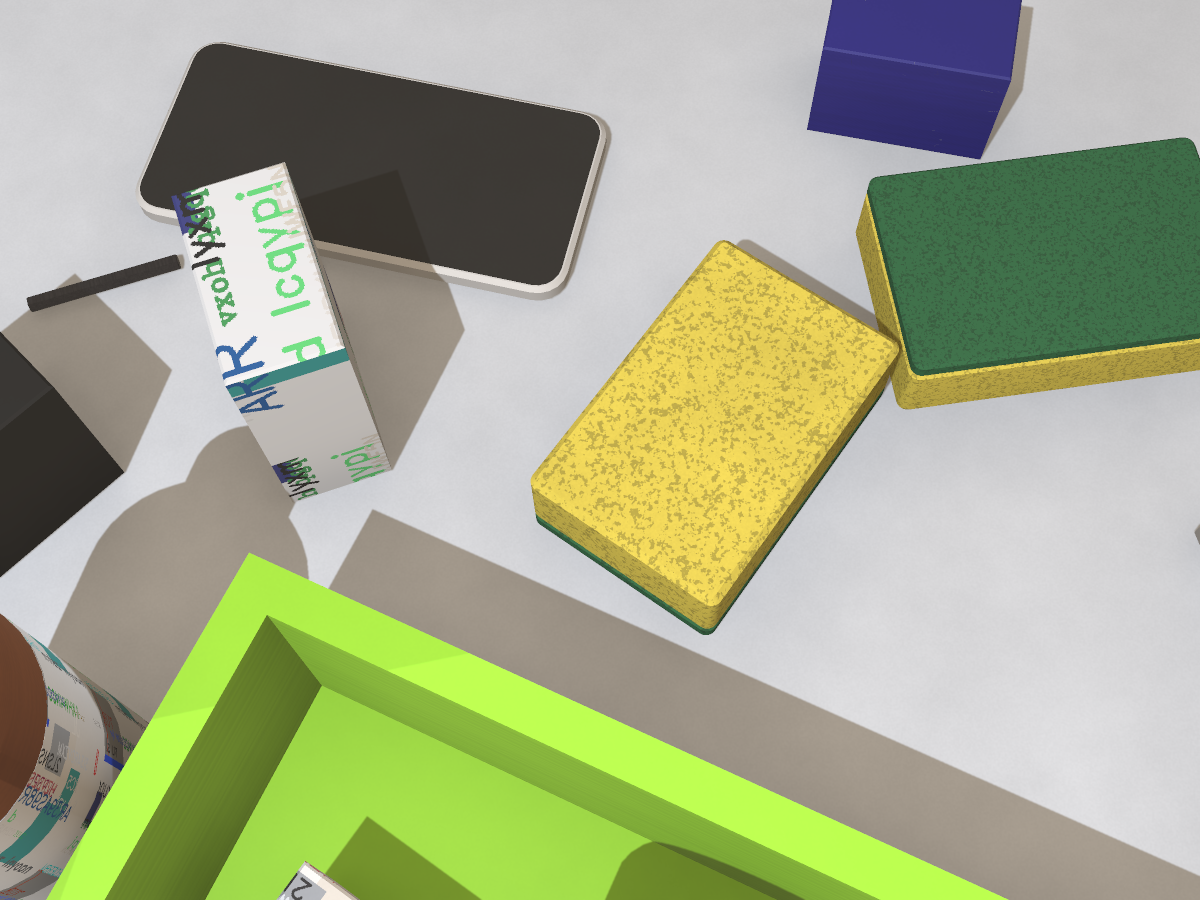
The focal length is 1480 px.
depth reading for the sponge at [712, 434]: 426 mm
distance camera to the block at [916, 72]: 465 mm
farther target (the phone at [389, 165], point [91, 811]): the phone at [389, 165]
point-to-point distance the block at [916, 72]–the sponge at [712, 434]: 138 mm
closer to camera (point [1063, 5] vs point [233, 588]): point [233, 588]
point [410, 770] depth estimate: 419 mm
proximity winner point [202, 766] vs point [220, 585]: point [202, 766]
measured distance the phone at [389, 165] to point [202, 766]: 218 mm
